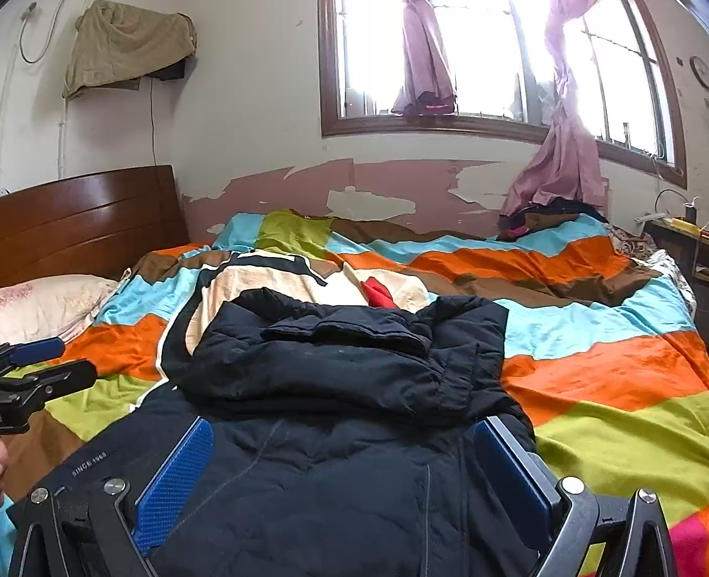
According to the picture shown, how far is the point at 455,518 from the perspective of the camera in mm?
193

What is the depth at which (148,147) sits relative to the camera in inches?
48.27

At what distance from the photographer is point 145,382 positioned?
1.531 feet

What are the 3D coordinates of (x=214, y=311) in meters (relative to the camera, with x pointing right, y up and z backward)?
(-0.304, -0.044, -0.629)

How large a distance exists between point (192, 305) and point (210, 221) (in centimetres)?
100.4

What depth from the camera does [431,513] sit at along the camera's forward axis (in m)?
0.20

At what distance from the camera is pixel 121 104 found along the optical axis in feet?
3.31

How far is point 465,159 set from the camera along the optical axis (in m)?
1.11

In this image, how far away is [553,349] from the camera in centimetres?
47.4

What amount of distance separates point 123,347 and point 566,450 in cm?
78.2

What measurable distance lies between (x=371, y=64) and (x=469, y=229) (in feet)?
2.74

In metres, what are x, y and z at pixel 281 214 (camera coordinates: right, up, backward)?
(-0.290, 0.301, -1.216)

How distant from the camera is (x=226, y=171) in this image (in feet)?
4.56

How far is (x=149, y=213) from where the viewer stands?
4.093 ft

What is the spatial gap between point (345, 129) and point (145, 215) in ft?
3.27

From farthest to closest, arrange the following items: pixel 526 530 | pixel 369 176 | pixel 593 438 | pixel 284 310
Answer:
pixel 369 176 > pixel 284 310 > pixel 593 438 > pixel 526 530

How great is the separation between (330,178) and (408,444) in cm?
118.8

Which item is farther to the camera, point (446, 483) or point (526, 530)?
point (446, 483)

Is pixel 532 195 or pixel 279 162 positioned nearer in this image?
pixel 532 195

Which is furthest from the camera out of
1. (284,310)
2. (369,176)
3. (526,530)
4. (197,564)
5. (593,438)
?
(369,176)

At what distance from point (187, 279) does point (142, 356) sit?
272 millimetres

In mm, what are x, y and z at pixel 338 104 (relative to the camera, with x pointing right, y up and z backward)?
(-60, 794, -1171)

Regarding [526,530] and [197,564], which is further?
[197,564]
